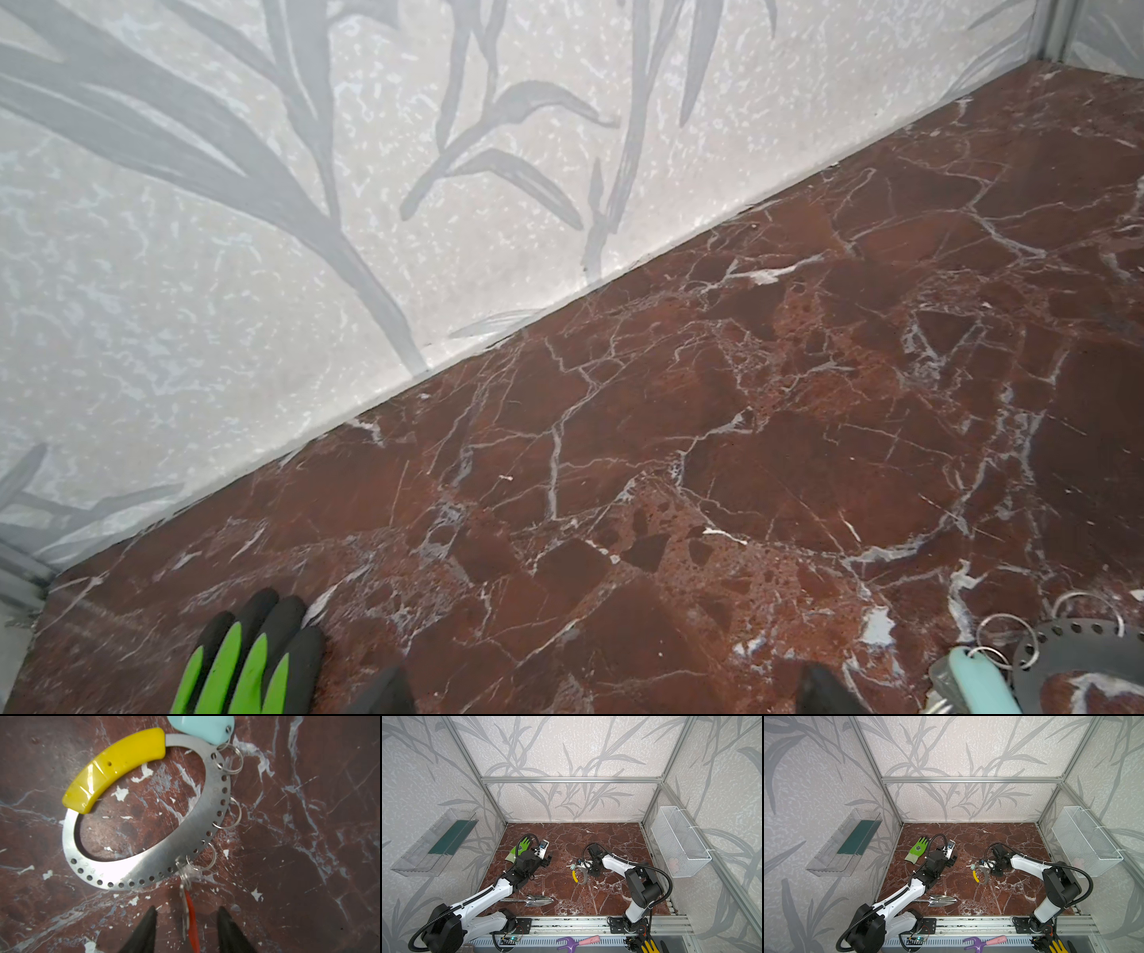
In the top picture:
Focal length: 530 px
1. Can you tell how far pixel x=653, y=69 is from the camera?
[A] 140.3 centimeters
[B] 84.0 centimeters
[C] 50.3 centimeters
[C]
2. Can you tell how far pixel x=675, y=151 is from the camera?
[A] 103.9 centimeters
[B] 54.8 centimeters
[B]
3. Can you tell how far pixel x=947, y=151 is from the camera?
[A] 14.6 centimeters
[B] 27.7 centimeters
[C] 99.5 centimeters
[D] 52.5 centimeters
[D]
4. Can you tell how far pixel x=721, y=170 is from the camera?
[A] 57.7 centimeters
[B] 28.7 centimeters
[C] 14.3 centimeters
[A]
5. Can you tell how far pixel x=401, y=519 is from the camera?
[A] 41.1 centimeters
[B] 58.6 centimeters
[A]
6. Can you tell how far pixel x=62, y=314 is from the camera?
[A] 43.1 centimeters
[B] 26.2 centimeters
[A]
